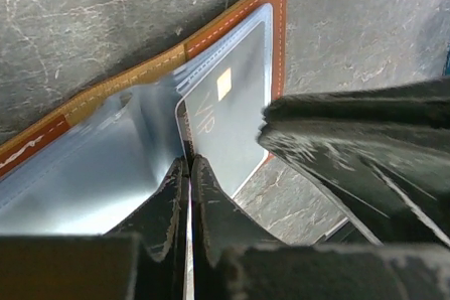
Find a grey credit card marked VIP and give the pixel. Answer "none" if you can't see it. -> (227,111)
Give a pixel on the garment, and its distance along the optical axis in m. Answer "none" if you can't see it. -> none
